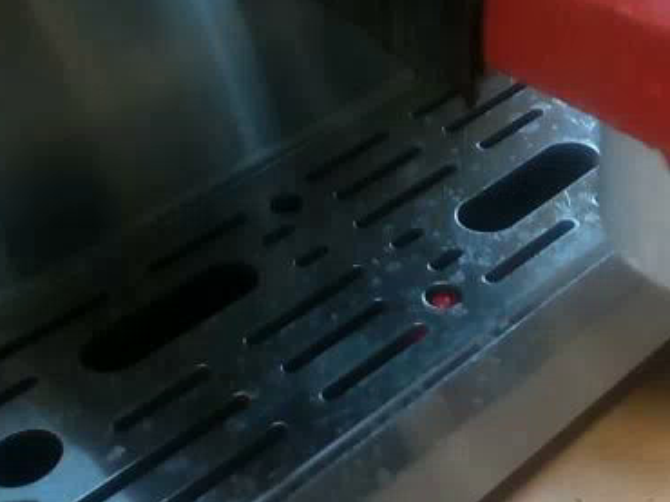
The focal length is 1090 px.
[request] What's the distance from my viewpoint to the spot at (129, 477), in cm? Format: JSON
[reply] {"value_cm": 26.1}
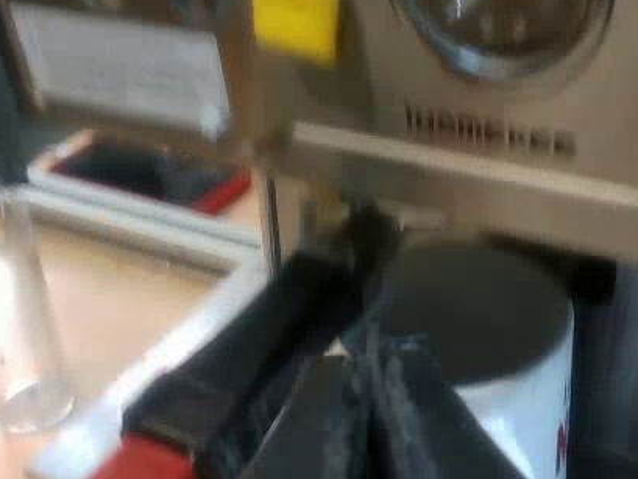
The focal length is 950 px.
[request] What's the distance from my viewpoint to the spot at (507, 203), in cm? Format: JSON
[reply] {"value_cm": 20.7}
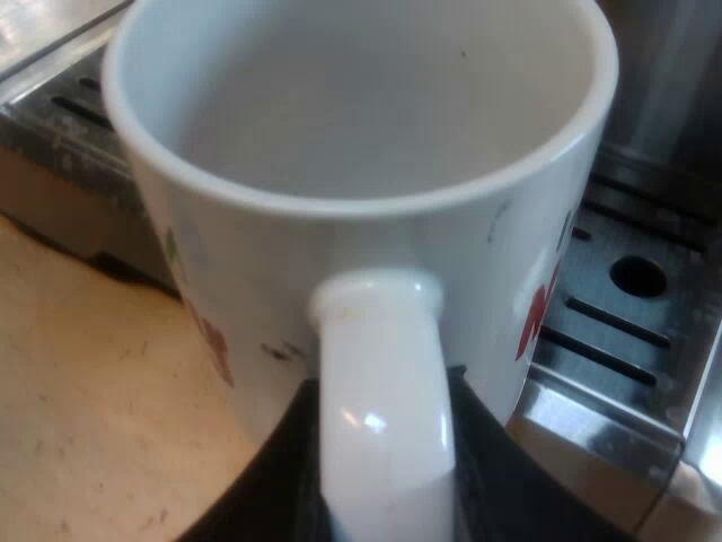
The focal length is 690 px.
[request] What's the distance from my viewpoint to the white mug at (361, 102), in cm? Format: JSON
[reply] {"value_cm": 16.1}
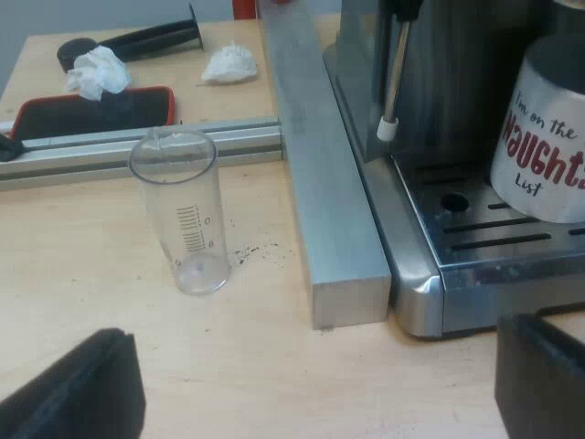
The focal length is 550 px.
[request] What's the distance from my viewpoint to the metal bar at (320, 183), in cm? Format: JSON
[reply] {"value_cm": 40.6}
